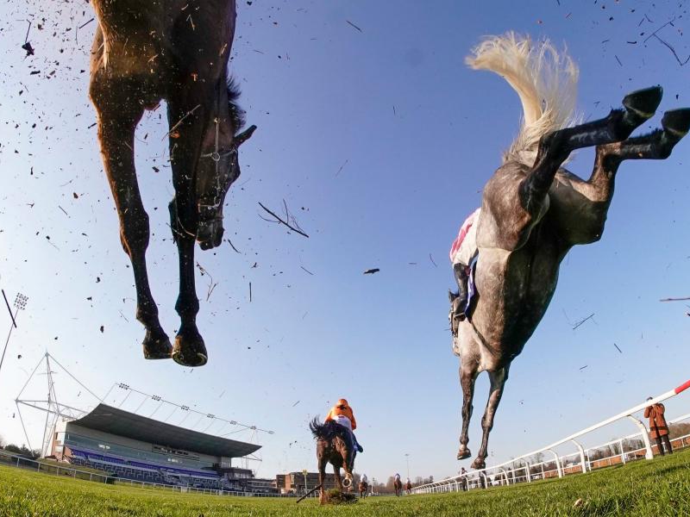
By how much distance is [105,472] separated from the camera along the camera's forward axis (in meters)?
42.4

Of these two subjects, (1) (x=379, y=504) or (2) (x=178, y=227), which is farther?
(1) (x=379, y=504)

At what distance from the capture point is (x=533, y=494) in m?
5.98

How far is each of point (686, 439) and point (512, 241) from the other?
12538mm

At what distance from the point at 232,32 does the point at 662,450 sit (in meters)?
12.4

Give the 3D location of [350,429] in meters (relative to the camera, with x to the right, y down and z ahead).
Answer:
(0.14, 4.31, 12.65)

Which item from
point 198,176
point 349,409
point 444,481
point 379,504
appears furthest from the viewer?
point 444,481

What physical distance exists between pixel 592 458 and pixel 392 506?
28.8ft

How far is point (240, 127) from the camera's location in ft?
14.1

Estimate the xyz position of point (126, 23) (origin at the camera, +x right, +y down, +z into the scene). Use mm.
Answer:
(-1196, -1285, 2732)

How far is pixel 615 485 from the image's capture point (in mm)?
4621

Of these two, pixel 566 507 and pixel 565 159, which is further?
pixel 565 159

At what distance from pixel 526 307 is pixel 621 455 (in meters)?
8.56

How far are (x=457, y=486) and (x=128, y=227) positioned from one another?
23512mm

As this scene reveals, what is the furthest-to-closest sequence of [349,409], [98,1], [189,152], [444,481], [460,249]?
[444,481] → [349,409] → [460,249] → [189,152] → [98,1]

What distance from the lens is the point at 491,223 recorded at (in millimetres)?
5256

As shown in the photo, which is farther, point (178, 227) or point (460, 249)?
point (460, 249)

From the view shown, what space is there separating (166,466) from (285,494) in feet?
70.7

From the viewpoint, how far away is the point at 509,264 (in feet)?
17.3

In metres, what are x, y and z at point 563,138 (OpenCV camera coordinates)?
(1.88, -1.03, 4.34)

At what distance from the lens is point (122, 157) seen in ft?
10.8

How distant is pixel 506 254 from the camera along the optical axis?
17.2ft

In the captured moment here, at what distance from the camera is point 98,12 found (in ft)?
8.79
